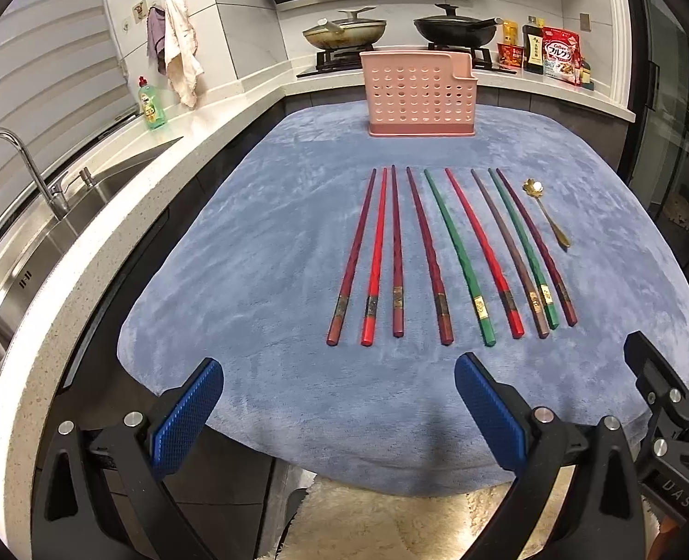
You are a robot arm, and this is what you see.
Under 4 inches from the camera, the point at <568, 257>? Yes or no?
no
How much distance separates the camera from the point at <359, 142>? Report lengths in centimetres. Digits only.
41.6
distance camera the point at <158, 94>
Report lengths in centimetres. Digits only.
70.6
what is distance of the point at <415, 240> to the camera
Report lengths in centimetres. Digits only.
25.4
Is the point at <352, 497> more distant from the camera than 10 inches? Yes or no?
no
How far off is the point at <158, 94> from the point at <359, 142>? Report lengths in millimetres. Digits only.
891
